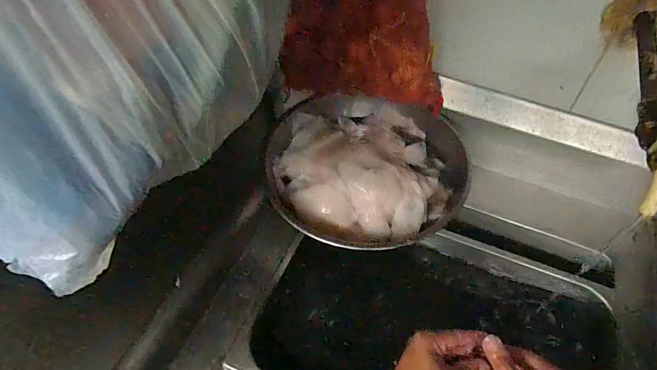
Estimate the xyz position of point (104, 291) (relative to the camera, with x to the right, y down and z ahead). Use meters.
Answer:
(-0.280, 0.137, 0.533)

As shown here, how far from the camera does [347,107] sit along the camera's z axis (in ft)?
2.34

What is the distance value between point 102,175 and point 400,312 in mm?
540

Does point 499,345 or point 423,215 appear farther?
point 423,215

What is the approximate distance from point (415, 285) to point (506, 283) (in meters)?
0.16

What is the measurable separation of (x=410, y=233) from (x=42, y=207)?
0.45 metres

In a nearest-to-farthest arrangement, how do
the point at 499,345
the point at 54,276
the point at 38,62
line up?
the point at 38,62 → the point at 54,276 → the point at 499,345

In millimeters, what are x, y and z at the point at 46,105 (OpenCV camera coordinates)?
(-127, -36, 198)

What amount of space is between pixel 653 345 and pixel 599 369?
0.08 meters

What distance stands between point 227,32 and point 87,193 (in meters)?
0.12

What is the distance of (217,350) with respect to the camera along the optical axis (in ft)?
1.75

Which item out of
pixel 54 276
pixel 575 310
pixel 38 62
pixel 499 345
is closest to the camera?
pixel 38 62

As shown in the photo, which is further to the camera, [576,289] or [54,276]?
[576,289]

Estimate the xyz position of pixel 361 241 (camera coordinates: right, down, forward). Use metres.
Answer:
(0.051, 0.083, 0.572)

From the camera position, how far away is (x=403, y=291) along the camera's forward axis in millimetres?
655

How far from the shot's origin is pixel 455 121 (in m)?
0.68

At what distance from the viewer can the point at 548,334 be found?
583 mm

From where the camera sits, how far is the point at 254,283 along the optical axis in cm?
58.2

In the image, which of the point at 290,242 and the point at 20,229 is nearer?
the point at 20,229

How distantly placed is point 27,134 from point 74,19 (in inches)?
2.19

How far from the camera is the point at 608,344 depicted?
0.53 metres

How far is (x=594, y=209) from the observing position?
2.148 feet

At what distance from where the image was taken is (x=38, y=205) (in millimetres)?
208
